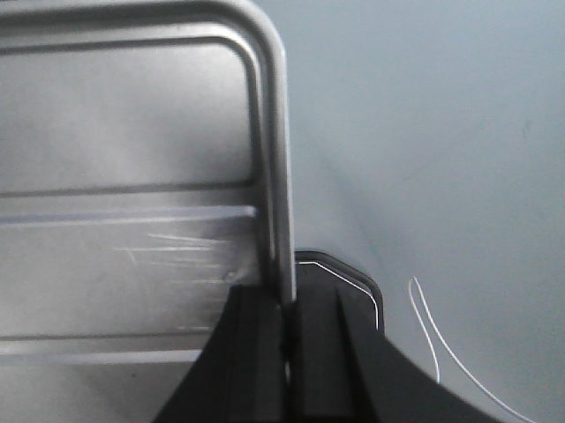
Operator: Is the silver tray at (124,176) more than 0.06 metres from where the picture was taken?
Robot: Yes
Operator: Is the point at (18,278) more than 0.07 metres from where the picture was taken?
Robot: Yes
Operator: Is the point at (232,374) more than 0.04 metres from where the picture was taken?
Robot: Yes
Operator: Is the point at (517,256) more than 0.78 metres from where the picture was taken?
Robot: Yes
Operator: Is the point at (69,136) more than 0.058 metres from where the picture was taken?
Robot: Yes
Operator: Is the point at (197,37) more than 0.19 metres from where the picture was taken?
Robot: No
